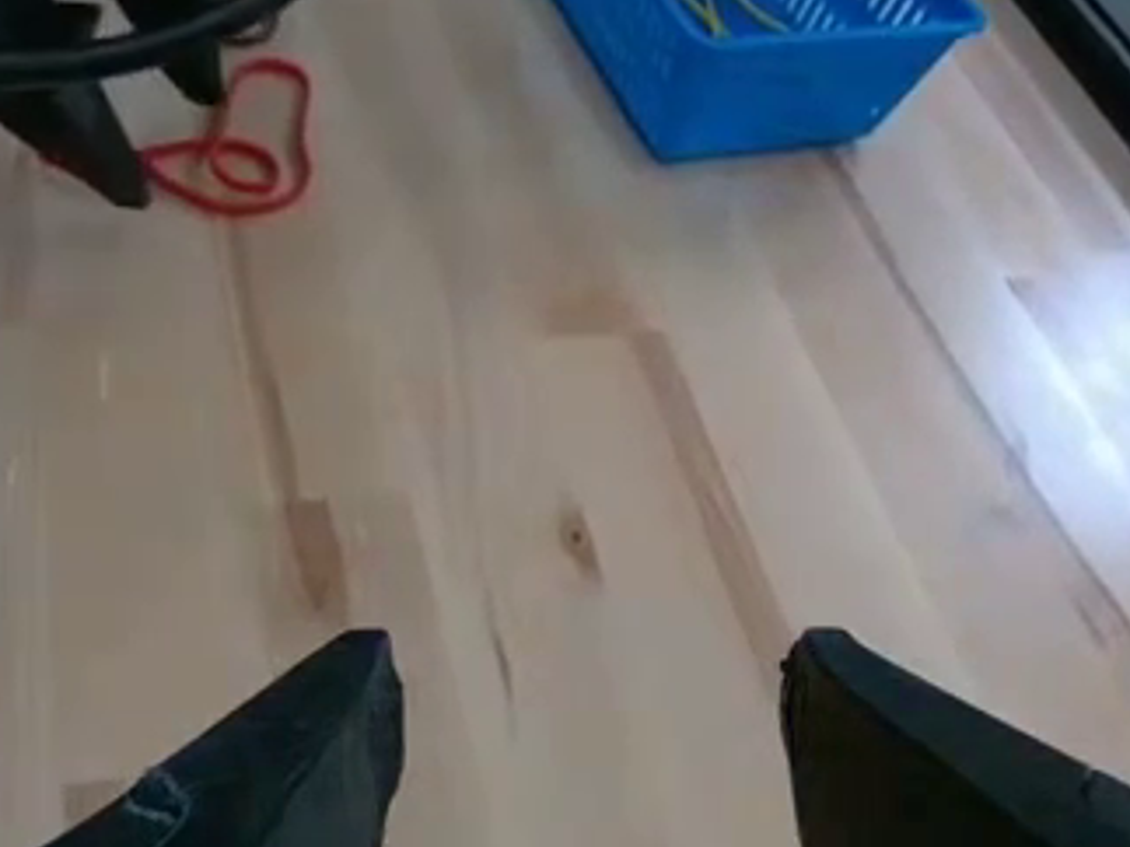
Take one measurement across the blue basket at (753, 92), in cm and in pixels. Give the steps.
Actual size ~ 14.1 cm
Edges: (565, 15), (981, 15)
Size in pixels = 981 - 565 = 416 px
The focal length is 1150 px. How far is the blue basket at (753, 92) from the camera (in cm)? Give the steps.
Depth = focal length * actual size / size in pixels = 1150 * 14.1 / 416 = 39.0 cm
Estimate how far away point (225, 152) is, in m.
0.352
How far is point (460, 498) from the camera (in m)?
0.295
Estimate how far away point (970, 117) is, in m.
0.438
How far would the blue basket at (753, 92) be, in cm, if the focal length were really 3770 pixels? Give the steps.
Depth = focal length * actual size / size in pixels = 3770 * 14.1 / 416 = 127.8 cm
